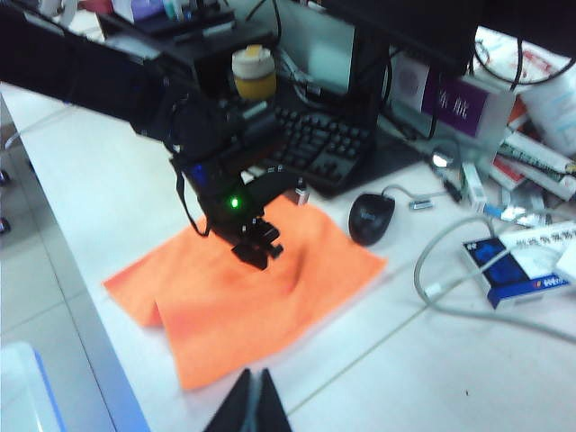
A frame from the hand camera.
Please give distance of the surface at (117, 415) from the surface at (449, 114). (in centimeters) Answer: About 120.6 cm, straight-line.
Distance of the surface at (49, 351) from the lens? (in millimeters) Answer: It's roughly 1375 mm from the lens.
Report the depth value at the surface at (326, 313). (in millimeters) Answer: Depth: 524 mm.
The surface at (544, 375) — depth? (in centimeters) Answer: Close to 45.3 cm.
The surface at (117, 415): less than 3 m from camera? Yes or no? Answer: yes
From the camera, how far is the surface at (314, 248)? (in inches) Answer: That's 23.6 in.
